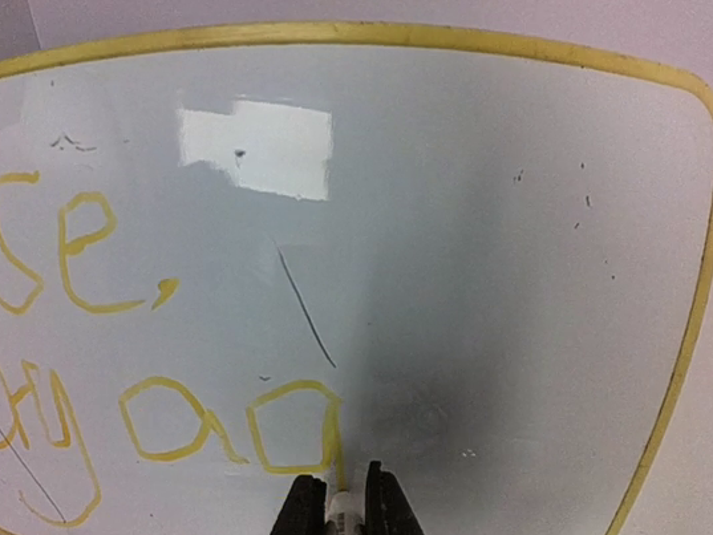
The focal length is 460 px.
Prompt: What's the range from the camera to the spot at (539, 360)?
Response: 11.8 cm or so.

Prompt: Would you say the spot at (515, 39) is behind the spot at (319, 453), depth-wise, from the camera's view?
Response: no

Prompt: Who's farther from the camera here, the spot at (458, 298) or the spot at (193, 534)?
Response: the spot at (193, 534)

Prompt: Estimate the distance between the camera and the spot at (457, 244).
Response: 11.0 cm, roughly.

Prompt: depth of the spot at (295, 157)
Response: Somewhere near 10.6 cm.

